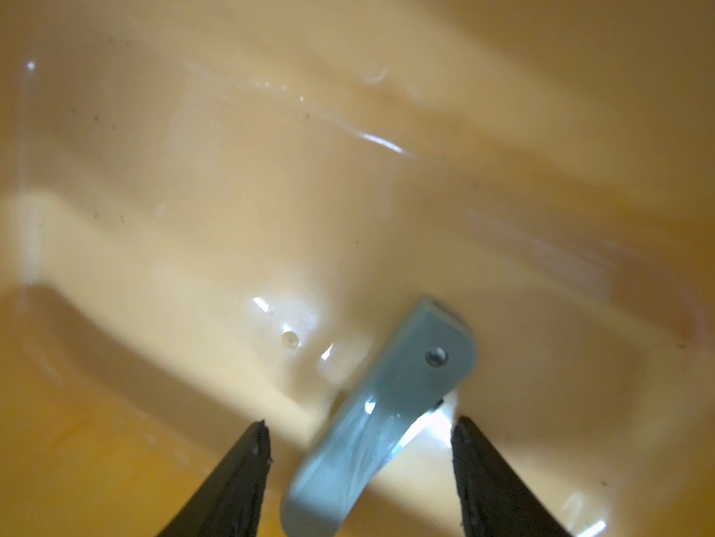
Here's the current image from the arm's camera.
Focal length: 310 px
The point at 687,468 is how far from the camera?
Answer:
About 8.6 centimeters from the camera.
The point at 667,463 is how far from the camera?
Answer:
About 8.7 centimeters from the camera.
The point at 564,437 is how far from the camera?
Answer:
About 9.1 centimeters from the camera.
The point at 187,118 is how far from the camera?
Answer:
About 9.4 centimeters from the camera.
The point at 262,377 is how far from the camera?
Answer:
About 11.3 centimeters from the camera.
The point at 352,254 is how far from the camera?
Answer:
About 9.3 centimeters from the camera.
